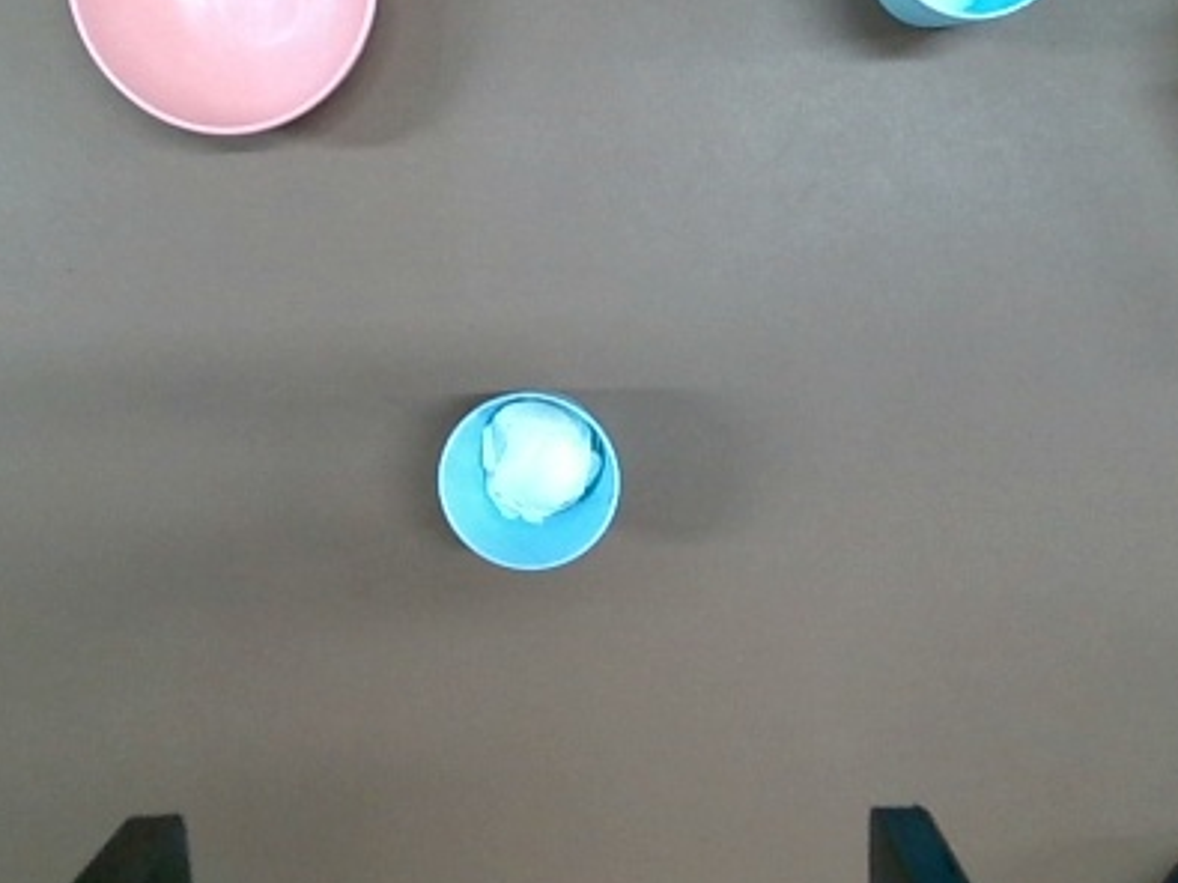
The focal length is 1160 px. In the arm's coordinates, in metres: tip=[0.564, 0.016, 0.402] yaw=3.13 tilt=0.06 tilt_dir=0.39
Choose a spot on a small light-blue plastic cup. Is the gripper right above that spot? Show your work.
Small light-blue plastic cup: at (565, 535)
Spot straight below the gripper: (625, 411)
Gap right in the picture ~ -0.026 m
Gap up in the picture ~ -0.050 m
Picture right, in the arm's axes = (cos(yaw), sin(yaw)) = (cos(3.13), sin(3.13)) = (-1.000, 0.012)
Picture up, in the arm's axes = (-sin(yaw), cos(yaw)) = (-0.012, -1.000)
Move = gap right * picture right + gap up * picture up = -0.026 * (-1.000, 0.012) + (-0.050) * (-0.012, -1.000) = (0.027, 0.050) m
Goal = tip + move = (0.564, 0.016) + (0.027, 0.050) = (0.591, 0.066) m
Length of the move = sqrt(0.027**2 + 0.050**2) = 0.057 m
Lined up (within 0.02 m)? 0.057 >= 0.02, so no
